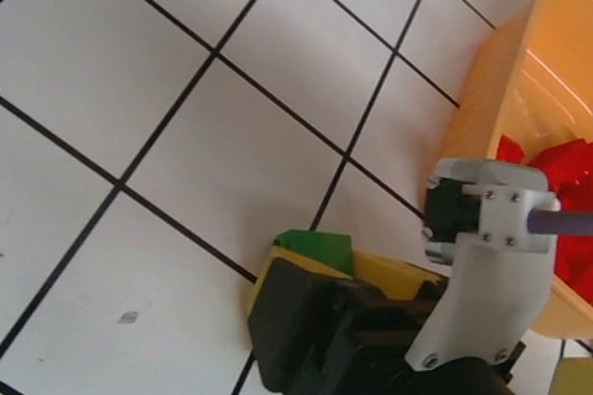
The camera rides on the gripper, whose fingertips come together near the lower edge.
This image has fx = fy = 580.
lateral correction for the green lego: right by 1.1 in
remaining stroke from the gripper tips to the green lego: 7.0 in
